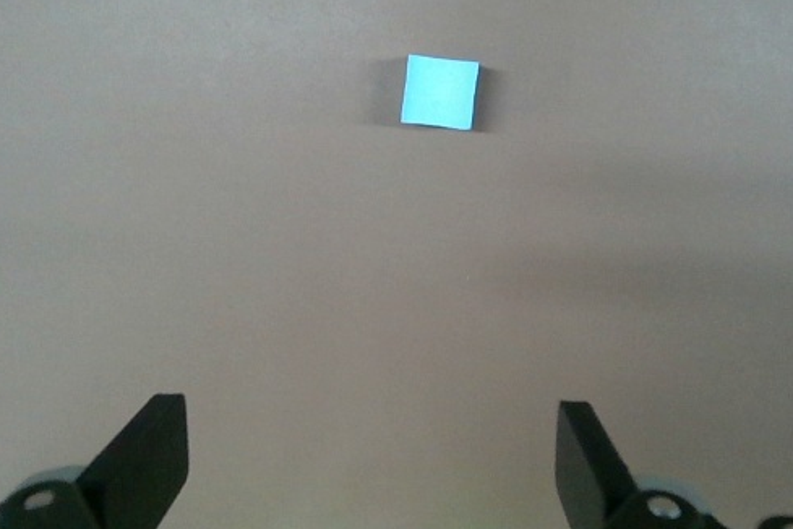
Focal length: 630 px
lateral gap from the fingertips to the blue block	35 mm to the right
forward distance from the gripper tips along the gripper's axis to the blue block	386 mm
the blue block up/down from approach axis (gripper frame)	126 mm up
